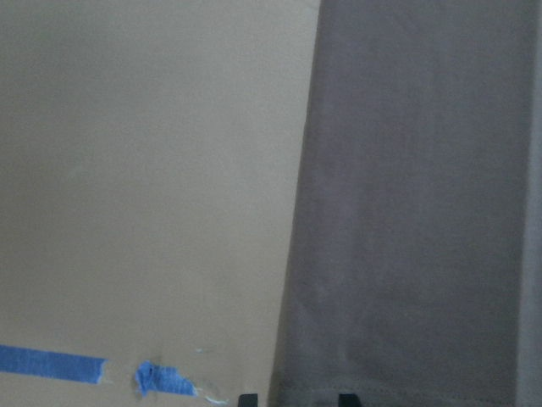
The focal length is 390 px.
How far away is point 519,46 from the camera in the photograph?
7.55 inches

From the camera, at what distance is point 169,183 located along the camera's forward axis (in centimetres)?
17.1

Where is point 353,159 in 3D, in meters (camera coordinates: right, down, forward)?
(0.037, -0.021, 0.180)

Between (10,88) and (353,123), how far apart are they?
150 mm

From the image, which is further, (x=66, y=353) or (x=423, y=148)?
(x=423, y=148)

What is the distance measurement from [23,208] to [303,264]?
4.76 inches

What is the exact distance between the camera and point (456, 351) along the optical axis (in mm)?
177

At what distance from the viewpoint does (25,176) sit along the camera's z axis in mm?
165

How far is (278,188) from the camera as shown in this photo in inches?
6.91

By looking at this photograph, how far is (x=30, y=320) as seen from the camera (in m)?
0.16

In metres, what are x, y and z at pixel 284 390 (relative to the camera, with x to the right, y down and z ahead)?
(0.006, 0.079, 0.169)

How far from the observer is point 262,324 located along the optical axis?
170 mm

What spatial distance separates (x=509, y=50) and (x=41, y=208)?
0.747 feet

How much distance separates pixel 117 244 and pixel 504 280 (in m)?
0.17

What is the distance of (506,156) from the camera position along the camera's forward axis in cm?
18.7

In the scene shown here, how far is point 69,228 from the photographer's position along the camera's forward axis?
0.17m

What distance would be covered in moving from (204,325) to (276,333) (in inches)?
1.23

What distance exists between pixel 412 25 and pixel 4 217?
20.1 cm

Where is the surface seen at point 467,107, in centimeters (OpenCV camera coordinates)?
(9.3, -4.7, 18.7)
